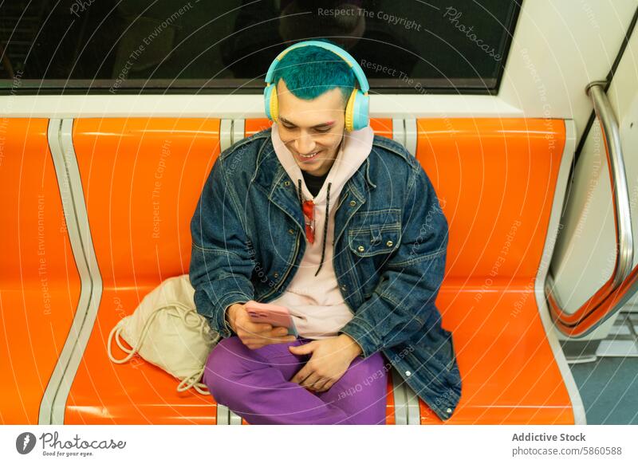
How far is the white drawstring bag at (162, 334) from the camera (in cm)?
161.2
